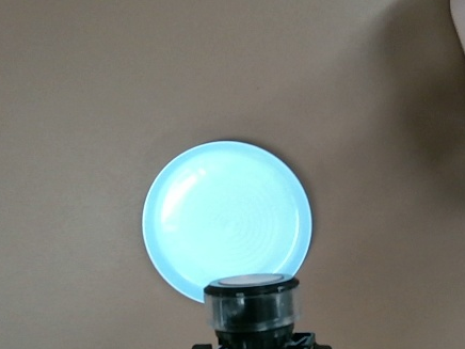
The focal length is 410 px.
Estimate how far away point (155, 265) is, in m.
0.456
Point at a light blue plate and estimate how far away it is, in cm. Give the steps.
Pixel: (226, 211)
Edge pixels: (144, 240), (304, 192)
Span in pixels = √((304 − 144)² + (240 − 192)²) = 167 px
Real span ≈ 18.4 cm
Distance from the camera = focal length × real span ÷ span in pixels = 410 × 18.4 ÷ 167 = 45.2 cm
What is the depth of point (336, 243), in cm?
48.6
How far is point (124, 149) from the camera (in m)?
0.449
